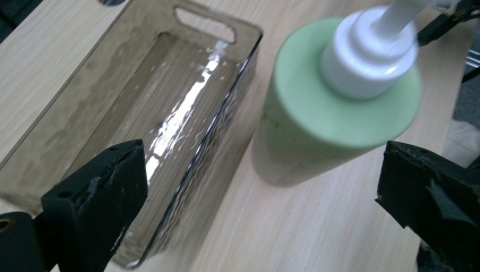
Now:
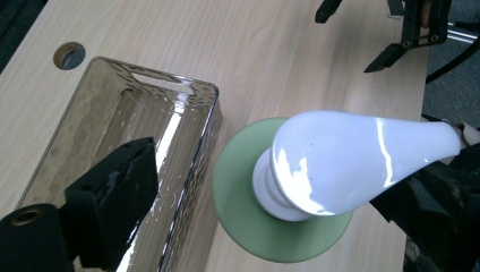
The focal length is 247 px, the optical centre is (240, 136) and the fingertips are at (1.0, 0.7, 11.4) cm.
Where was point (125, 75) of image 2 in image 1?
[168, 12]
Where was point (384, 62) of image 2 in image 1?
[431, 34]
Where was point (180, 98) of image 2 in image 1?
[217, 47]
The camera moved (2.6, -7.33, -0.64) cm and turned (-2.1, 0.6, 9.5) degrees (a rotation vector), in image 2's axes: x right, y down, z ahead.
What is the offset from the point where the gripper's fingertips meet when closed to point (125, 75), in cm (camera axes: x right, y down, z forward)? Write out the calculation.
In image 1: (168, 12)
Lens distortion: small
Without the rotation = (168, 12) rotated by (2.1, -0.6, -9.5) degrees = (143, 14)
Shift in y = 14 - 75 = -61 px
Pixels from centre = 14 - 136 = -122 px
Depth = (focal length × move down - pixels from centre × move ahead) / shift = (247 × (-7.33) - (-122) × (-0.64)) / (-61) = (-1810.51 - 78.08) / (-61) = -1888.59 / (-61) = 31.0 cm
Right of the camera ≈ -14.6 cm
Down from the camera ≈ -7.7 cm
From the fingertips = (right, down, depth) - fingertips = (-14.6, -7.7, 31.0) - (1.0, 0.7, 11.4) = (-15.6, -8.4, 19.6) cm
Is that point where the fingertips would close? no
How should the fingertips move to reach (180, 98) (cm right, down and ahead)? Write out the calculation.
In image 1: (217, 47)
Lens distortion: small
Without the rotation = (217, 47) rotated by (2.1, -0.6, -9.5) degrees = (199, 42)
Shift in y = 42 - 98 = -56 px
Pixels from centre = 42 - 136 = -94 px
Depth = (focal length × move down - pixels from centre × move ahead) / shift = (247 × (-7.33) - (-94) × (-0.64)) / (-56) = (-1810.51 - 60.16) / (-56) = -1870.67 / (-56) = 33.4 cm
Right of the camera = (x - centre x) × depth / focal length = (180 - 240) × 33.4 / 247 = -8.1 cm
Down from the camera = (y - centre y) × depth / focal length = (98 - 136) × 33.4 / 247 = -5.1 cm
From the fingertips = (right, down, depth) - fingertips = (-8.1, -5.1, 33.4) - (1.0, 0.7, 11.4) = (-9.1, -5.8, 22.0) cm
Is that point where the fingertips would close? no
